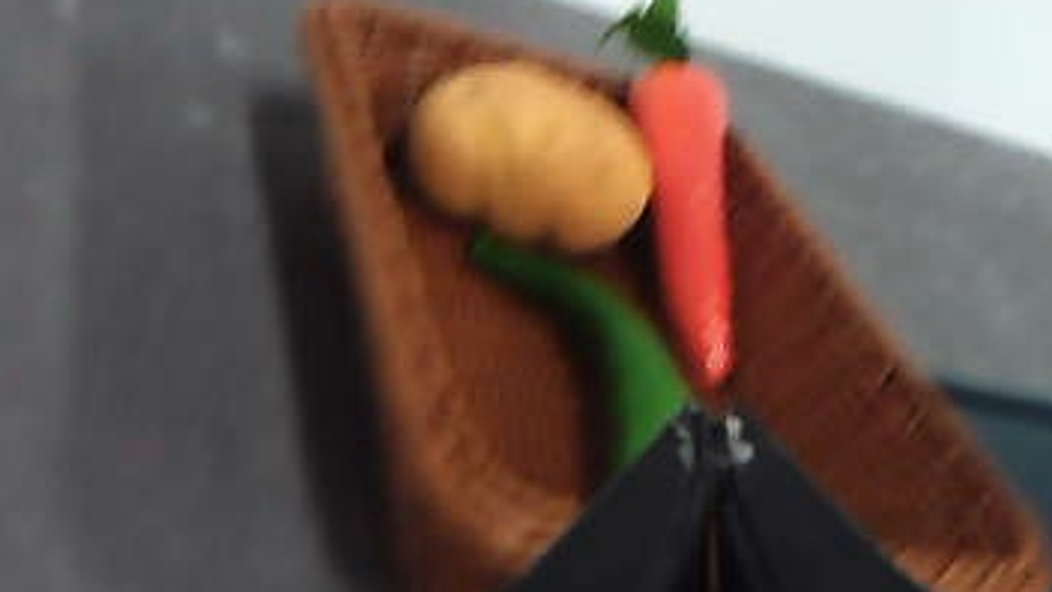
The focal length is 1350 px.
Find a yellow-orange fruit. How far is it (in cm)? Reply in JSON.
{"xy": [524, 150], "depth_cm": 48.0}
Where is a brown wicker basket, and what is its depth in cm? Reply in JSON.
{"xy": [844, 390], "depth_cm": 45.8}
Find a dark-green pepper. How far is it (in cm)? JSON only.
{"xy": [605, 336], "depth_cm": 44.4}
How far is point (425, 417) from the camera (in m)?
0.312
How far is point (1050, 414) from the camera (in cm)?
62.8
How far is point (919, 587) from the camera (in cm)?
9.5
